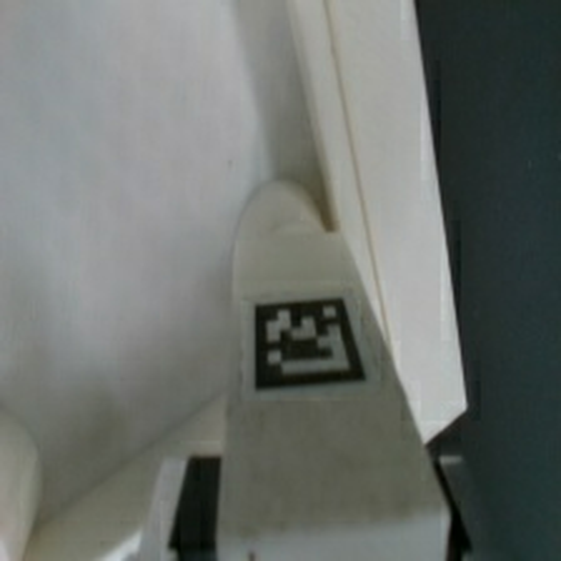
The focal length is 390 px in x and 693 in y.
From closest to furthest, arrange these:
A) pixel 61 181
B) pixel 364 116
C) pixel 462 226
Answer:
pixel 364 116
pixel 61 181
pixel 462 226

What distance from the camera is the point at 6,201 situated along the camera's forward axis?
12.8 centimetres

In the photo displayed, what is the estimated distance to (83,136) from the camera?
0.416ft

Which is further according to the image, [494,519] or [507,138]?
[494,519]

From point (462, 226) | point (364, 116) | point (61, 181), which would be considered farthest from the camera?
point (462, 226)

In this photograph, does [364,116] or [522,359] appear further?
[522,359]

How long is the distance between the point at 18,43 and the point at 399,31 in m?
0.111

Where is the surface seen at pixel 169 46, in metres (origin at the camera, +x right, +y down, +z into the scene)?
(-0.036, -0.040, 0.124)

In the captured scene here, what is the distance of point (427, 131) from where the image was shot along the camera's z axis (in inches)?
4.34

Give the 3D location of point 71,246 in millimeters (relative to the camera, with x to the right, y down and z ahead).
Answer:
(-72, -6, 134)

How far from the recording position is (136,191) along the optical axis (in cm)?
13.3

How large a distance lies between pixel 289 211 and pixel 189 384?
57 millimetres

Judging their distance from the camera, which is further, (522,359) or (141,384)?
(522,359)

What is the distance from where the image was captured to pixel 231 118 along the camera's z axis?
131mm

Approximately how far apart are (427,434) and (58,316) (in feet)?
0.424

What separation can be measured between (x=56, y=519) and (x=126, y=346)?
4.9 cm

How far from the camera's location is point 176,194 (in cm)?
13.4

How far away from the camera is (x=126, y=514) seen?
0.137 m

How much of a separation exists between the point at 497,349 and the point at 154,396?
5.49 inches

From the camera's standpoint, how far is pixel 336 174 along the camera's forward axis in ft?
0.362

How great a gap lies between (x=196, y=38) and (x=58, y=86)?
0.141ft

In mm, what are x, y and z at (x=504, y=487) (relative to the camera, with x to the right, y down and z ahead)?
(102, 55, 184)

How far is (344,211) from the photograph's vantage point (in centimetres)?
11.3
